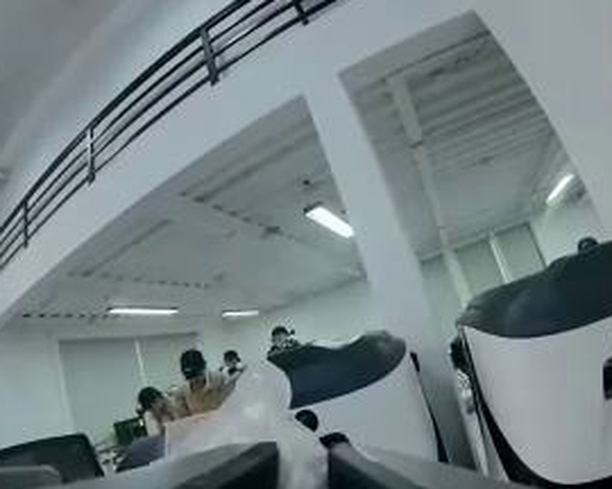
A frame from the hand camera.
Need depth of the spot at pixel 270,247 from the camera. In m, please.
About 4.59 metres
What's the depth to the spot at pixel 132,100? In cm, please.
About 290 centimetres
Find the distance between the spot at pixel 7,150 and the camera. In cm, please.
About 428 centimetres
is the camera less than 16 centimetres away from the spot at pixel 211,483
Yes
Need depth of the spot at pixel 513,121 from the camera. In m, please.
About 3.05 metres
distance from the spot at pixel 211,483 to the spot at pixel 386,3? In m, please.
About 2.22 metres
